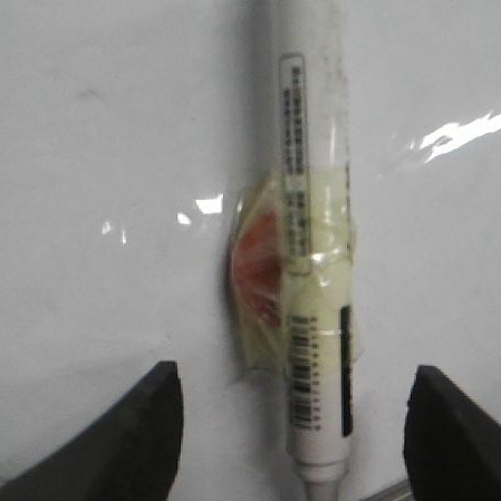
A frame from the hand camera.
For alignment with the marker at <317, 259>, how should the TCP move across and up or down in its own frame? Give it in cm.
Right by 0.4cm / up by 2.9cm
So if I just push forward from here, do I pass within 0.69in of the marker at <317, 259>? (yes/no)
No
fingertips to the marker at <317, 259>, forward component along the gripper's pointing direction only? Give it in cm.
~0.8cm
